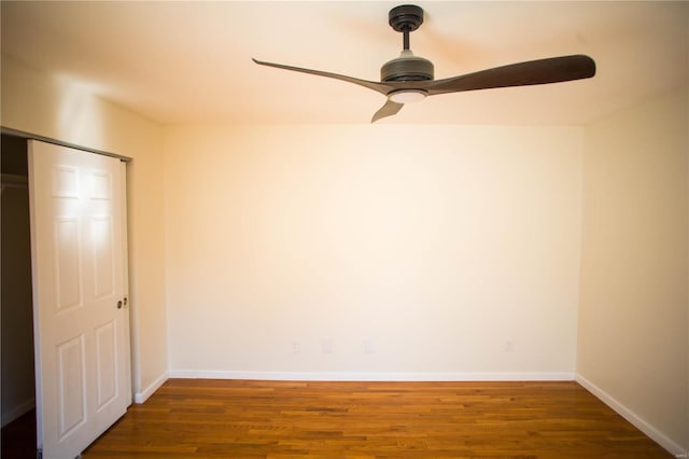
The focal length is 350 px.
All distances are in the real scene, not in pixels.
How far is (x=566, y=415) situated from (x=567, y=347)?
0.77 meters

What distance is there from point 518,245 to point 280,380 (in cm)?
263

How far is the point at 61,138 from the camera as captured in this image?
2.18 metres

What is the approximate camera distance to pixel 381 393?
3121 mm

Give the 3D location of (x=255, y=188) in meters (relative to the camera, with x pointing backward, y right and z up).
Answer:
(-3.33, -0.85, 0.40)

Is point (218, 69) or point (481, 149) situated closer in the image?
point (218, 69)

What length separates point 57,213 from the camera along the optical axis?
216cm

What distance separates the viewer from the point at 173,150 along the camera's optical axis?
3322 mm

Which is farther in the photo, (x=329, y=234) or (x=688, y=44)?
(x=329, y=234)

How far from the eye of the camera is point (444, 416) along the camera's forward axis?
277 centimetres

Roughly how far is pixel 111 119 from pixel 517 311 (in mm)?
3833

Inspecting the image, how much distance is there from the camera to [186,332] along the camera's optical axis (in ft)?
11.1

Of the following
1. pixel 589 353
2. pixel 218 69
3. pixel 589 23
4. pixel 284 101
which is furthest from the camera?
pixel 589 353

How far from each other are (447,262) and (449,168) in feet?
2.93

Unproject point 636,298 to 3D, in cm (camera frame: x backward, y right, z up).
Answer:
(-267, 224, -53)

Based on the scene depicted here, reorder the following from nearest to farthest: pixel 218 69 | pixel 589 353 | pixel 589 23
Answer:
pixel 589 23 < pixel 218 69 < pixel 589 353

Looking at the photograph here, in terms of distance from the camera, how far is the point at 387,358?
337 cm

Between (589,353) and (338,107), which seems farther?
(589,353)

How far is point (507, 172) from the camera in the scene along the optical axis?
3.31 metres

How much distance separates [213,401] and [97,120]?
2392mm

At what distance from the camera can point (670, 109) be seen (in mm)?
2396

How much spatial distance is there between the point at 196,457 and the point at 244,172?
2286 millimetres

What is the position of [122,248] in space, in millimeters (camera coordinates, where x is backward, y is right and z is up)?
(-2746, -1750, -148)
